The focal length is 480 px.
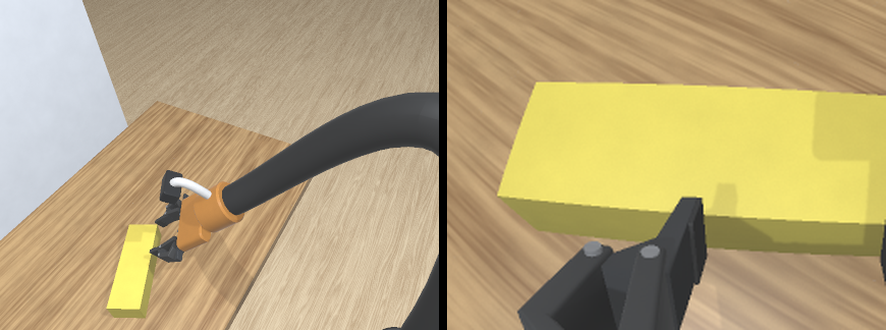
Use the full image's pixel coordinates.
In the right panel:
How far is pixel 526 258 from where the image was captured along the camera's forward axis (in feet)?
0.728

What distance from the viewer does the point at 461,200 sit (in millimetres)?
245

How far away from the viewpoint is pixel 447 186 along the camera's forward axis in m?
0.252

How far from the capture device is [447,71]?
29.6cm

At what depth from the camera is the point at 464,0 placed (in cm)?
33.0

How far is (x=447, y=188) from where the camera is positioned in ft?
0.824

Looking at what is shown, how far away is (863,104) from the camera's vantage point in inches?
7.04

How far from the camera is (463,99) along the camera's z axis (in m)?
0.280
